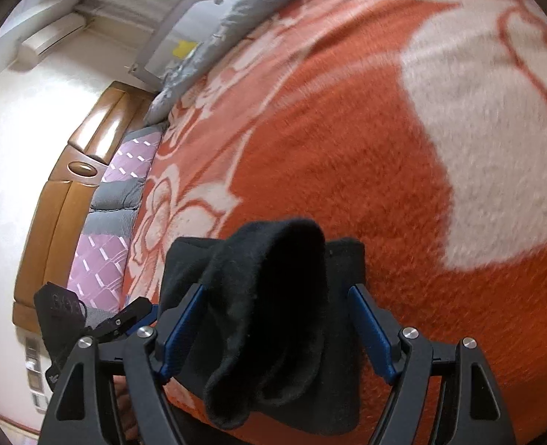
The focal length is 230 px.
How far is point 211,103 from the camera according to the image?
2.020ft

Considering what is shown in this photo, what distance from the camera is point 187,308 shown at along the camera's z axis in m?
0.09

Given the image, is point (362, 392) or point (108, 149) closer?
point (362, 392)

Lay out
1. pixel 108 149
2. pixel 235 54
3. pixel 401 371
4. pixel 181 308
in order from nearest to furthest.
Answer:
pixel 401 371 < pixel 181 308 < pixel 235 54 < pixel 108 149

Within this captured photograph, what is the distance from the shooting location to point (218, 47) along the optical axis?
0.72 meters

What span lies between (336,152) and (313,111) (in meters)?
0.09

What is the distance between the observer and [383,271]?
141 millimetres

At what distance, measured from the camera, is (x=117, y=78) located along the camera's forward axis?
1299 millimetres

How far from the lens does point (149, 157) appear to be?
1029 mm

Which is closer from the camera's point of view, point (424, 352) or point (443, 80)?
point (424, 352)

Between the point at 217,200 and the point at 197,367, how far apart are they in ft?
0.83

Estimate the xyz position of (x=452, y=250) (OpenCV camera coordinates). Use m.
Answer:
(0.111, 0.016, 0.108)

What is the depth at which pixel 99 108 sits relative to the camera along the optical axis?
112.5cm

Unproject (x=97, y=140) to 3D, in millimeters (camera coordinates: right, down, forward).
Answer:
(-1122, -527, 1062)

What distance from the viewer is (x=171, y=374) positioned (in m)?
0.06

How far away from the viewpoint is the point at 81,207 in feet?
2.87

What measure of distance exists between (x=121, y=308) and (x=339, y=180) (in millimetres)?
890

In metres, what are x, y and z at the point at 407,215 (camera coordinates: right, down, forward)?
(0.094, -0.006, 0.140)

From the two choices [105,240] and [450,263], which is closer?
[450,263]

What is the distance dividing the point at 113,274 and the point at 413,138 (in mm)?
1015

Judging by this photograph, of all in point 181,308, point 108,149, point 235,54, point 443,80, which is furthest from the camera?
point 108,149

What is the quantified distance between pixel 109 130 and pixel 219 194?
55.23 inches

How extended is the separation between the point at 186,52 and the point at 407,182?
6.013ft
